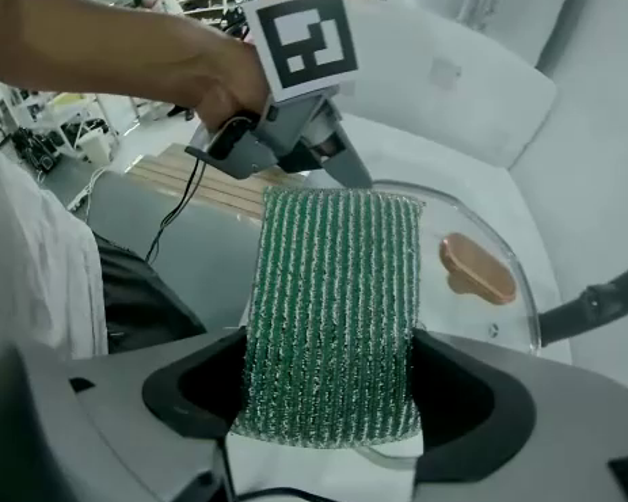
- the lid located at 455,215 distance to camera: 25.9 centimetres.
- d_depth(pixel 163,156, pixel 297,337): 148.2 centimetres.
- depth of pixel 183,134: 188.8 centimetres.
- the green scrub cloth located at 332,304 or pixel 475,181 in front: The green scrub cloth located at 332,304.
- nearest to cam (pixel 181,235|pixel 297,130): Pixel 297,130.
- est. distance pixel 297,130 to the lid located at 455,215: 25.8 centimetres.
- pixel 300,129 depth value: 12.7 centimetres.
